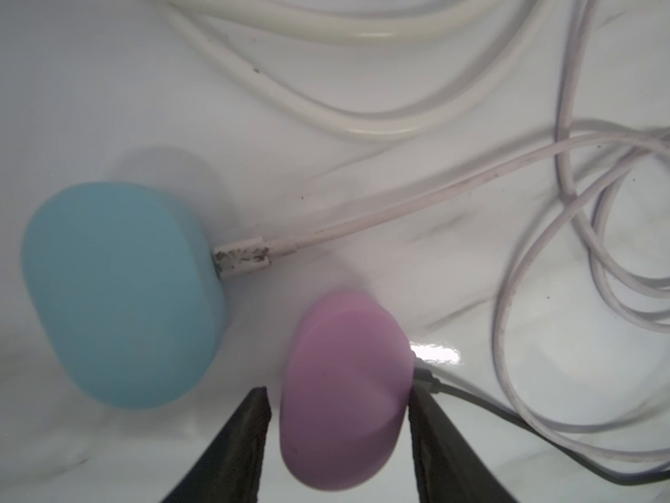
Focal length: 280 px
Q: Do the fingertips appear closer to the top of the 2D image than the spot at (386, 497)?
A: Yes.
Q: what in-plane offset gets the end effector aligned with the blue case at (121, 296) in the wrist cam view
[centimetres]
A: It needs 5.6 cm to the left and 4.5 cm up.
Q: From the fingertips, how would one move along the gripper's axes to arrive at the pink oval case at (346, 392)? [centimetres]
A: You'd move 0.2 cm to the right, 1.2 cm up and 0.5 cm back.
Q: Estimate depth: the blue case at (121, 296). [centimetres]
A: Close to 7.2 cm.
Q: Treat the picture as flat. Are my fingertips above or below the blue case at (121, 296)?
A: In the picture, the fingertips are below the blue case at (121, 296).
